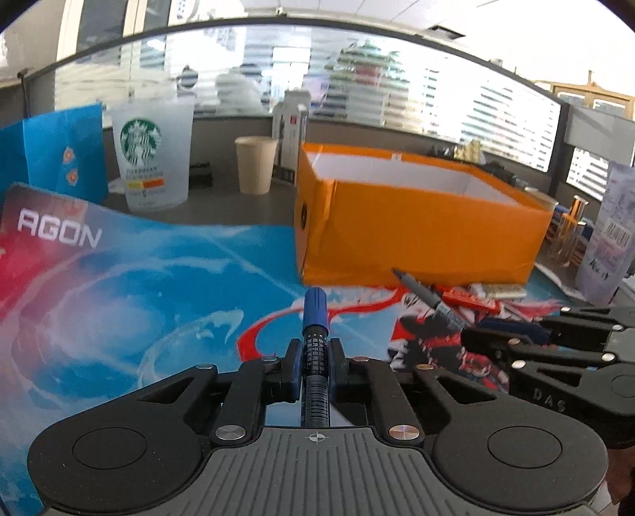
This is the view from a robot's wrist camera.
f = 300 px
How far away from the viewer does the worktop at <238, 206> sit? The camera is 17.2 in from the worktop at <238, 206>.
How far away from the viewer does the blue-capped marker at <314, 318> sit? The camera is 5.9 in from the blue-capped marker at <314, 318>.
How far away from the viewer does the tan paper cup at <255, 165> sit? The camera is 18.1 in from the tan paper cup at <255, 165>.
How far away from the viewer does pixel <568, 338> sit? The camera is 5.6 in from pixel <568, 338>.
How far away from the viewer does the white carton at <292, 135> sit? The camera is 19.3 in from the white carton at <292, 135>.
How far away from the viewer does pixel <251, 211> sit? The camera is 16.6 in from pixel <251, 211>.
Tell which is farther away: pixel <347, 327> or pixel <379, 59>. Pixel <379, 59> is more distant.
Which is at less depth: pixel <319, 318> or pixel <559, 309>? Pixel <319, 318> is in front.
